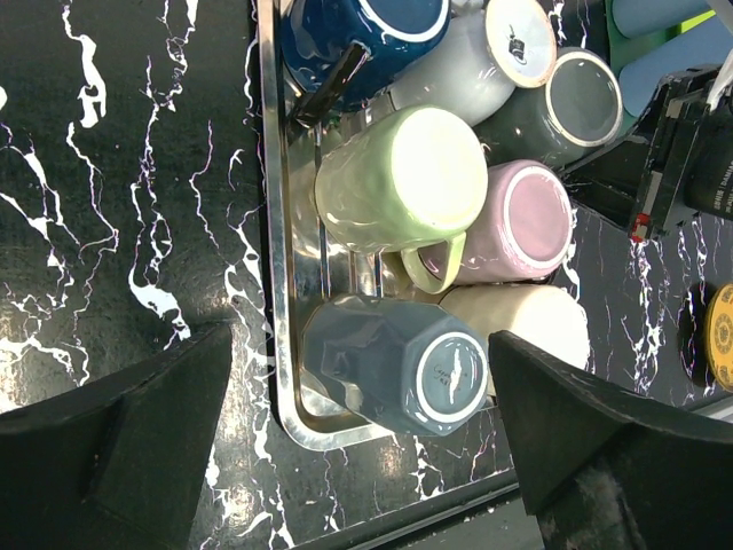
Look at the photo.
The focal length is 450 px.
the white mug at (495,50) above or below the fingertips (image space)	above
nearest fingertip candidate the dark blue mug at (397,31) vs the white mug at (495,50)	the dark blue mug
